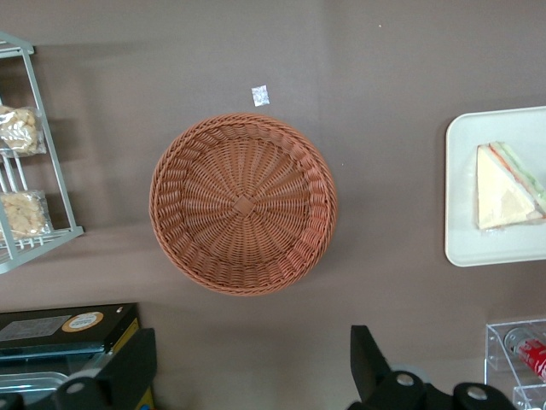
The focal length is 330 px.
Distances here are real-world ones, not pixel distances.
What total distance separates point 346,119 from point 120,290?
1.665ft

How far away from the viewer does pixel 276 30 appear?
519 millimetres

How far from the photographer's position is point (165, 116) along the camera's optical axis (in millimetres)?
546

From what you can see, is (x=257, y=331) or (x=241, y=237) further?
(x=257, y=331)

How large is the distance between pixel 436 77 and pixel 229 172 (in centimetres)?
37.0

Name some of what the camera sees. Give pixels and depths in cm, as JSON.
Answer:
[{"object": "basket", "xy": [242, 205], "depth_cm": 56.0}, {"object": "tray", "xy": [466, 248], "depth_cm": 58.6}, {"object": "sandwich", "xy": [508, 187], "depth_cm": 51.0}]

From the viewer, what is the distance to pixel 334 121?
54.5cm

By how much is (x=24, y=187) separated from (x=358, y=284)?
60.8 cm

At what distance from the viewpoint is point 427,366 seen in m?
0.637

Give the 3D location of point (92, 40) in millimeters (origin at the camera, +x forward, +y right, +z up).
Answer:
(523, -291, 269)

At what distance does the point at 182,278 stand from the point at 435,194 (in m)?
0.474

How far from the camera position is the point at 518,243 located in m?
0.585

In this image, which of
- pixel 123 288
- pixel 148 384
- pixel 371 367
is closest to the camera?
pixel 371 367

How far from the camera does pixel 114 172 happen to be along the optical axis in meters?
0.565

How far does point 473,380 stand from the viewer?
64.3 centimetres

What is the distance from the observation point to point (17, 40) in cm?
50.0

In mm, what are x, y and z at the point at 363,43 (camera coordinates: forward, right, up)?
(522, 138, 263)

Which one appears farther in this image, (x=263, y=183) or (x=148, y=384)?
(x=263, y=183)
